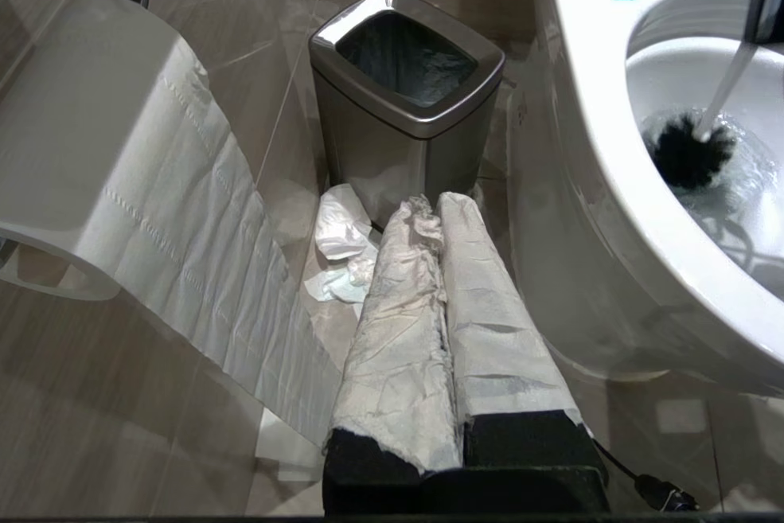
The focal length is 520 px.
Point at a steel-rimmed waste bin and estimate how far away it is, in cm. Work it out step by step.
Pixel: (407, 68)
Opposite edges: (321, 118), (496, 88)
Apparent size = √((496 - 321)² + (118 - 88)²) = 178 px
Physical size ≈ 24.7 cm
Depth = focal length × physical size / apparent size = 520 × 24.7 / 178 = 72.2 cm
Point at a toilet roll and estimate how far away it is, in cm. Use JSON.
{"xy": [103, 171], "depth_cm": 16.4}
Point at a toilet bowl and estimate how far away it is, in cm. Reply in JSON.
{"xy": [722, 286], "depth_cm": 36.4}
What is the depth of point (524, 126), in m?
0.850
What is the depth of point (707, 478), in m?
0.714
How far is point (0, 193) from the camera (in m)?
0.151
